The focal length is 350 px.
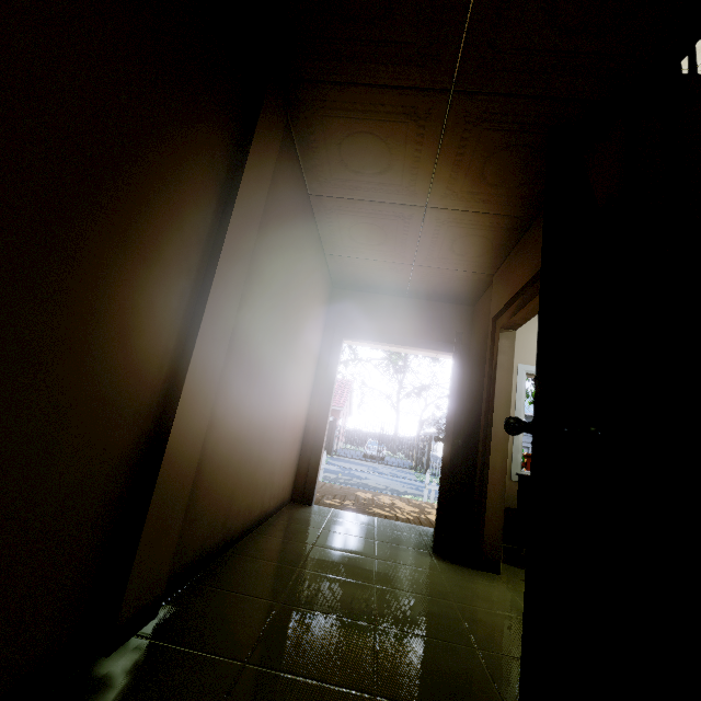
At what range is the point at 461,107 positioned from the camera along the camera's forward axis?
6.59 ft

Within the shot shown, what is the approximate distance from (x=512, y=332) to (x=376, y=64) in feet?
8.05

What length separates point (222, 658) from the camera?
134 centimetres

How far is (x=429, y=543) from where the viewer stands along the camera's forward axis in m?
3.44

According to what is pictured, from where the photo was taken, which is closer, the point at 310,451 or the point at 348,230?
the point at 348,230

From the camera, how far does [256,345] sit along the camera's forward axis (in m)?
2.34

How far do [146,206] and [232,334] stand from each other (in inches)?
34.7

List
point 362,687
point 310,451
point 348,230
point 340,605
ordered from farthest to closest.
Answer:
point 310,451
point 348,230
point 340,605
point 362,687

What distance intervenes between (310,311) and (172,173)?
2.46 m

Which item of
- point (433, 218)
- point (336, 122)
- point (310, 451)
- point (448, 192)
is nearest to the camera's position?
point (336, 122)

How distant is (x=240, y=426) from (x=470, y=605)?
184 cm

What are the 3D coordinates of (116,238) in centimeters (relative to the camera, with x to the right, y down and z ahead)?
(-71, -34, 107)

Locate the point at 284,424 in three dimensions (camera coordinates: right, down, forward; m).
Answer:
(-0.63, 0.70, 3.34)

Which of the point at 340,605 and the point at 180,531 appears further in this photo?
the point at 340,605

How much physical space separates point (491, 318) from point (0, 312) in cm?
361

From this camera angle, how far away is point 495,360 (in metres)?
3.35

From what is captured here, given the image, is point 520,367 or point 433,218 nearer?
point 433,218

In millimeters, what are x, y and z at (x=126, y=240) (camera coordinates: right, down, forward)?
(-709, -348, 1109)

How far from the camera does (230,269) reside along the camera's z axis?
1.71 m

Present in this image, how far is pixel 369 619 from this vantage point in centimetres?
182

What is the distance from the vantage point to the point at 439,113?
81.2 inches

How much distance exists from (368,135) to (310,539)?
10.1 feet

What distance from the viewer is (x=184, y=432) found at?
1.52 metres
